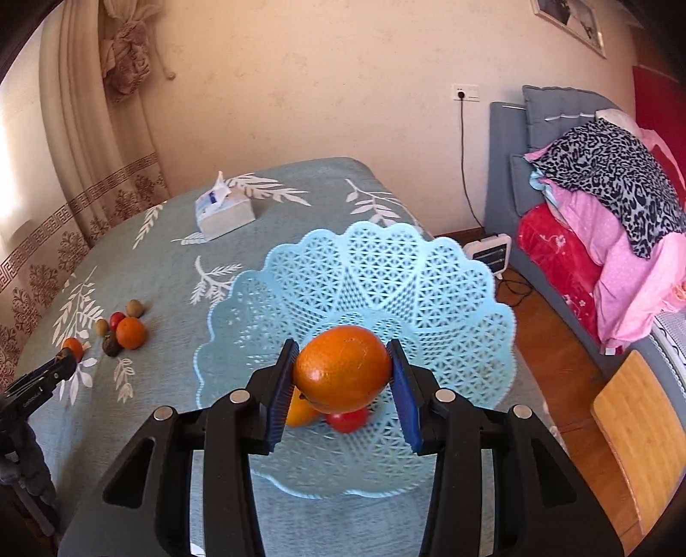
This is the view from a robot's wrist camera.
Question: Getting the orange at (341, 370) to the small heater means moving it which way on screen, right or left?
Answer: right

Question: Seen in the photo, is the small heater positioned left or right of the tomato at (348, 422)?
Answer: right

Question: Starting at the small heater in the picture, would you move down or up to reach the tomato at (348, 422)?
Answer: down

